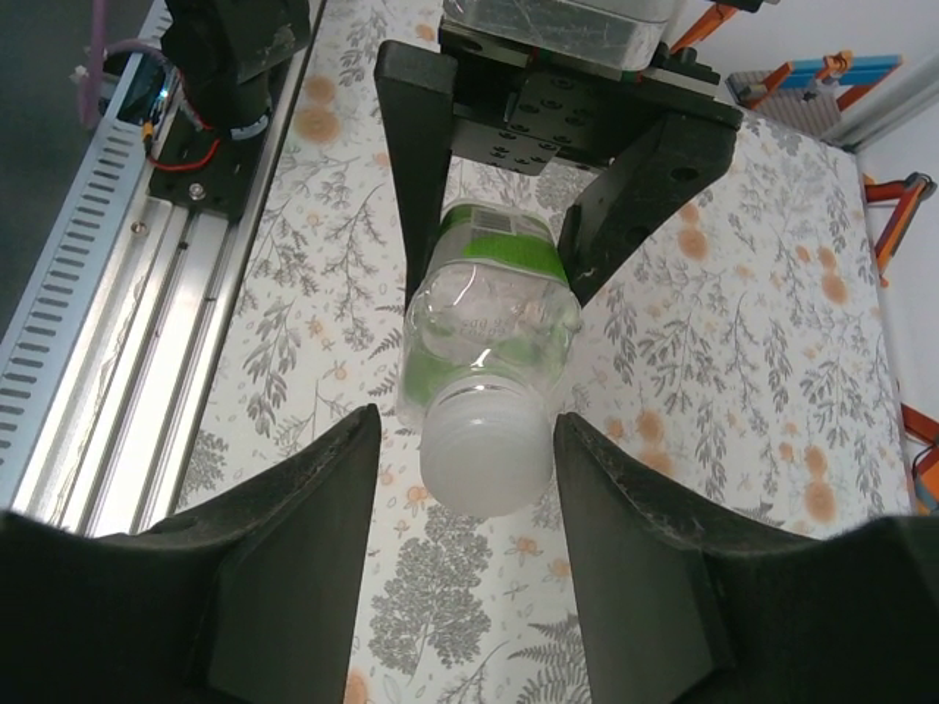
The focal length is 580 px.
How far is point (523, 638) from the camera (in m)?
0.435
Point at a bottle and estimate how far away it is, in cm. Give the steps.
Position in the image: (493, 311)
Edge pixels: (402, 345), (561, 375)
Size in pixels = sqrt((561 - 402)**2 + (375 - 345)**2) = 162 px
Real size ~ 4.8 cm
Depth = focal length * real size / size in pixels = 580 * 4.8 / 162 = 17.2 cm
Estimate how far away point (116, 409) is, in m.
0.394
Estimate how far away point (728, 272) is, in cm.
63.2
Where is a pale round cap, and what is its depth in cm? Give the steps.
Position in the image: (487, 451)
Edge pixels: (486, 380), (486, 517)
Size in pixels = 517 - 380 = 137 px
Real size ~ 3.5 cm
Depth = focal length * real size / size in pixels = 580 * 3.5 / 137 = 14.8 cm
